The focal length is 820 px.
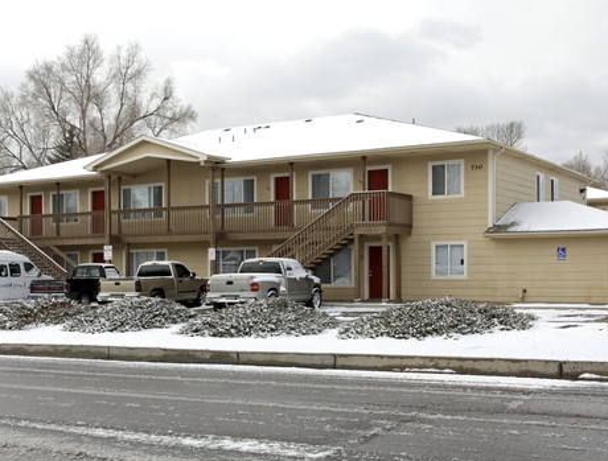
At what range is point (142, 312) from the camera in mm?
17944

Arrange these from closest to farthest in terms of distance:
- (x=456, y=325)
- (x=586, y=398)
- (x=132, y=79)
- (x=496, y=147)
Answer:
1. (x=586, y=398)
2. (x=456, y=325)
3. (x=496, y=147)
4. (x=132, y=79)

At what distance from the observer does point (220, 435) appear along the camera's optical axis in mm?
7923

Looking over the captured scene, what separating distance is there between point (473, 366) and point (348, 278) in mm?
19446

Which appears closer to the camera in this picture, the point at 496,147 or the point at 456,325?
the point at 456,325

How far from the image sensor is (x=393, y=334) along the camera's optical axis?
14.5 m

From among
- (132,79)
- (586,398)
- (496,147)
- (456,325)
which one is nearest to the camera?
(586,398)

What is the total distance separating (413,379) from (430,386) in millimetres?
680

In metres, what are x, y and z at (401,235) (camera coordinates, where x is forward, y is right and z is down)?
(30.57, 3.63, 0.20)

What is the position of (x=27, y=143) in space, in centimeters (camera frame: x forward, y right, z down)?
(6503, -2211, -697)

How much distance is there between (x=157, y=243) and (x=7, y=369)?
23.1 metres

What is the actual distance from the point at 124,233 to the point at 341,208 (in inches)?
452

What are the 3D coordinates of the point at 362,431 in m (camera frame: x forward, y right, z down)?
(8.04, 0.57, 1.96)

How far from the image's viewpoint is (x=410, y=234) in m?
30.5

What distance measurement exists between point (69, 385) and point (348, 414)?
4.62 metres

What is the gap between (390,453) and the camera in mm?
7083

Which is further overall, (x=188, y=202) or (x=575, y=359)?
(x=188, y=202)

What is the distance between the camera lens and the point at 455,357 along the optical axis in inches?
487

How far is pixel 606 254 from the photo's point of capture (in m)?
27.5

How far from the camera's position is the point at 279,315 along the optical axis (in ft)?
53.9

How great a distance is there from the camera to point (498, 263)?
28.8 m

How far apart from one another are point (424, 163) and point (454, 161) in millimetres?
1135

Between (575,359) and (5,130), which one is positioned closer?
(575,359)
